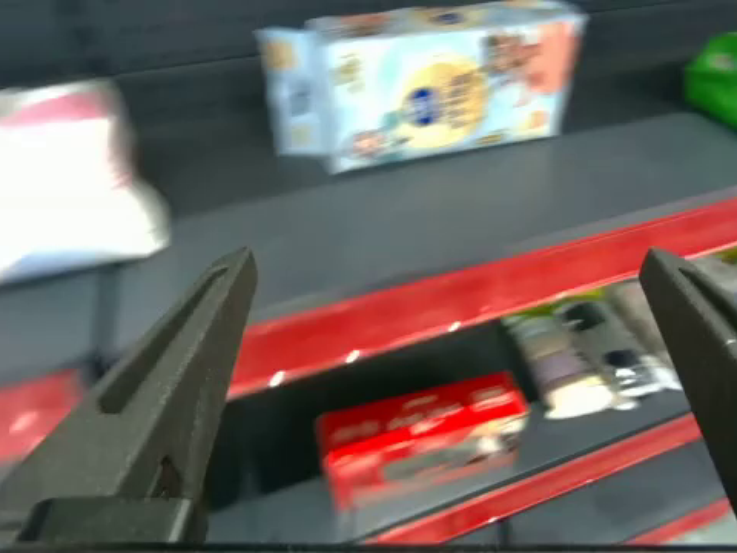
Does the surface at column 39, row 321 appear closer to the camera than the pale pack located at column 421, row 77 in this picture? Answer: Yes
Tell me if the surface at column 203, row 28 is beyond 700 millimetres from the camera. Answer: No
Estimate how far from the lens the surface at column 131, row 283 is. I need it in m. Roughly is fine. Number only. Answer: 0.36
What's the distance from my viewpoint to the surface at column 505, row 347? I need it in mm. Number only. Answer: 831
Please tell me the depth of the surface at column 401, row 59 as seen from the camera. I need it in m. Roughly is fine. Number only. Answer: 0.38
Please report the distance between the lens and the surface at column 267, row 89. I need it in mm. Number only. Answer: 545
